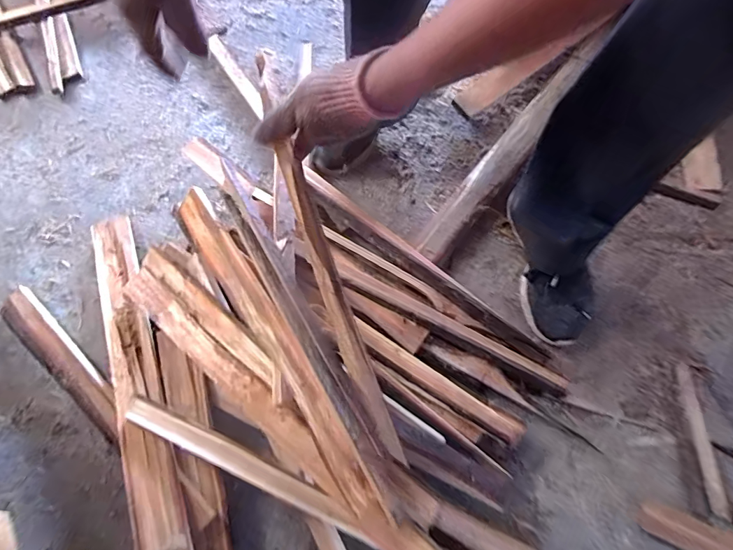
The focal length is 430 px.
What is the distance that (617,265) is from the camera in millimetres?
746

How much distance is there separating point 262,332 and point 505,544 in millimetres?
382

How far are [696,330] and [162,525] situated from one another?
813mm

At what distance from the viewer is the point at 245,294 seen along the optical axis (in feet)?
1.84

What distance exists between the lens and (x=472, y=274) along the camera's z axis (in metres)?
0.74

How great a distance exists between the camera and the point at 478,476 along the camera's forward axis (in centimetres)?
56.7

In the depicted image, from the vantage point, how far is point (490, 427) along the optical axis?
58.7 centimetres

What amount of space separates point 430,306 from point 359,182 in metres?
0.29

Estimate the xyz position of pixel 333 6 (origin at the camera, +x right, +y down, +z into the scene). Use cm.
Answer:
(-7.5, -59.7, 94.6)

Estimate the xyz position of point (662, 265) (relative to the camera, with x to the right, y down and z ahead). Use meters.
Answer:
(0.498, -0.016, 0.756)

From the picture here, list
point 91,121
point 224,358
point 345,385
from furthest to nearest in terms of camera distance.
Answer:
point 91,121
point 224,358
point 345,385

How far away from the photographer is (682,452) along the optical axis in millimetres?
627

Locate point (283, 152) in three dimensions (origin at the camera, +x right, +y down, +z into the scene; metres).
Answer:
(-0.088, -0.129, 0.444)

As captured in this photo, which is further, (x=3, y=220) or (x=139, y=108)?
(x=139, y=108)

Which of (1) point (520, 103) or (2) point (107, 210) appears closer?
(2) point (107, 210)

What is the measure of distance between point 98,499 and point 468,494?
0.51 meters

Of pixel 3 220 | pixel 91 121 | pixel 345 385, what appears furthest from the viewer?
pixel 91 121

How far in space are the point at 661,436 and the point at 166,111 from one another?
3.340ft

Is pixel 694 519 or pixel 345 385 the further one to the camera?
pixel 694 519

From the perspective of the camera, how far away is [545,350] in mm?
672

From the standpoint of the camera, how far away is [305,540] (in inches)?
22.41

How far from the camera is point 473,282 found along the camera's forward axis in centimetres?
73.5

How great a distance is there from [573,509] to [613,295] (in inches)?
13.30
